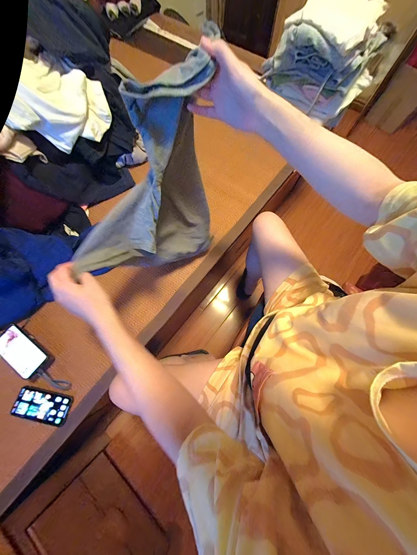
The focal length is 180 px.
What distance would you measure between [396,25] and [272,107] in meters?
2.214

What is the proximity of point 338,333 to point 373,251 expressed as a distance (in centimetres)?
14.7

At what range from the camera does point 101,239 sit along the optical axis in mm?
367

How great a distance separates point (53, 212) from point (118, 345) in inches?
24.50

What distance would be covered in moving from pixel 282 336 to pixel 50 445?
912 mm

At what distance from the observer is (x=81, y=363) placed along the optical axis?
0.593 m

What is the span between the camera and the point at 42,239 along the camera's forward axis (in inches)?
22.88

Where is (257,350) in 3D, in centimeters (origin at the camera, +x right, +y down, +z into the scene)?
(9.5, 14.1, 35.9)

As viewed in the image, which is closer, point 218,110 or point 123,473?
point 218,110

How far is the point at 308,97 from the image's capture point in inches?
25.23

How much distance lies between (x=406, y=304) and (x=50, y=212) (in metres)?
0.918

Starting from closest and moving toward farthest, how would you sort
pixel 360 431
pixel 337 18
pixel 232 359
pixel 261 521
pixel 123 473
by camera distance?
pixel 261 521 → pixel 360 431 → pixel 232 359 → pixel 337 18 → pixel 123 473

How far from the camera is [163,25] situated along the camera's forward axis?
1044 mm

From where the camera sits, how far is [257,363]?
334 mm

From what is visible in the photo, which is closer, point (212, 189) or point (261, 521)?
point (261, 521)

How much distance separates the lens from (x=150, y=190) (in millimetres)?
367

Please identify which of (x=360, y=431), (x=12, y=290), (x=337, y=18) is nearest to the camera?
(x=360, y=431)

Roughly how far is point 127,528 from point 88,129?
1.333 metres

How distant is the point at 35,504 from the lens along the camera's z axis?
0.517 m

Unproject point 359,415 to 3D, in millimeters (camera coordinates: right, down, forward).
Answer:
(151, 138, 185)

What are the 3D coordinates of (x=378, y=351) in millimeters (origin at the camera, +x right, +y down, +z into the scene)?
(189, 82, 206)

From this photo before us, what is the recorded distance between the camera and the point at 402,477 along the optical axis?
130mm

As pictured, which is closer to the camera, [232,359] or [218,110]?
[218,110]
